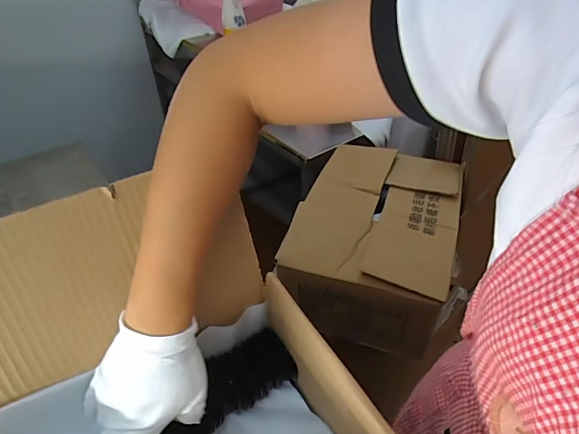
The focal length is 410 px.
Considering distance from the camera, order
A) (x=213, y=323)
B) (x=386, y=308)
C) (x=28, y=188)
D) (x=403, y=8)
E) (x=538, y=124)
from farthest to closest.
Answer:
(x=28, y=188), (x=386, y=308), (x=213, y=323), (x=403, y=8), (x=538, y=124)

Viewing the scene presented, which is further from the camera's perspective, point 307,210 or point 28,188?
point 28,188

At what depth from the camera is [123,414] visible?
1.105 ft

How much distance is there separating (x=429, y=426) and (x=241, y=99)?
38.8cm

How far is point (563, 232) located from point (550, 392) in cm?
7.6

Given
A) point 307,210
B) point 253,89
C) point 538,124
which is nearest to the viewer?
point 538,124

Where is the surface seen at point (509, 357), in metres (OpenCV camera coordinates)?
(0.116, 0.074, 0.218)

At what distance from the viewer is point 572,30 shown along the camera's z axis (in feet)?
0.576

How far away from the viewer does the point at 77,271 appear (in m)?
0.344

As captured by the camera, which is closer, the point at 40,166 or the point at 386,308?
the point at 386,308

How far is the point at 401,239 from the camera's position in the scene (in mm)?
736

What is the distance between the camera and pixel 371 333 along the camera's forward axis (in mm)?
741

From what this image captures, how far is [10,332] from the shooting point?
1.066ft

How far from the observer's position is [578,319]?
18.6 cm

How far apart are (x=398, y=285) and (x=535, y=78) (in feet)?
1.637

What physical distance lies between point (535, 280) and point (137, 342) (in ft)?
0.888

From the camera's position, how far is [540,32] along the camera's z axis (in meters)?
0.183

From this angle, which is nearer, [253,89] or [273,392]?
[253,89]

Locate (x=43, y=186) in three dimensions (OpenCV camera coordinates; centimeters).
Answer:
(-53.1, -6.7, 89.1)

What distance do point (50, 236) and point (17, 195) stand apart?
664 mm

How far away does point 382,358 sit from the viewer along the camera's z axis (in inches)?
31.89

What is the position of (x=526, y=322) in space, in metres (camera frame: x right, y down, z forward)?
(0.119, 0.053, 0.207)

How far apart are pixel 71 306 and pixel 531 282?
0.338 m
